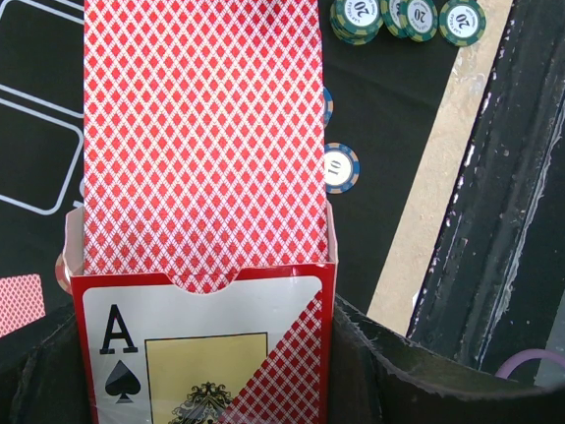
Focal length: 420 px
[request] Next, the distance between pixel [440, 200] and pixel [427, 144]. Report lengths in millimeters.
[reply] 47 millimeters
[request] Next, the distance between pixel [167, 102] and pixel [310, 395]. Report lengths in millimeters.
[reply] 86 millimeters
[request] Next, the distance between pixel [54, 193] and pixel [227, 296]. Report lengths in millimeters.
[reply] 259 millimeters
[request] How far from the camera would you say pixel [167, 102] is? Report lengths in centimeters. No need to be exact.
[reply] 11 centimeters
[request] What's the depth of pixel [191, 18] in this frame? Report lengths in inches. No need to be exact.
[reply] 4 inches
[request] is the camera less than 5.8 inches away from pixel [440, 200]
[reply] nope
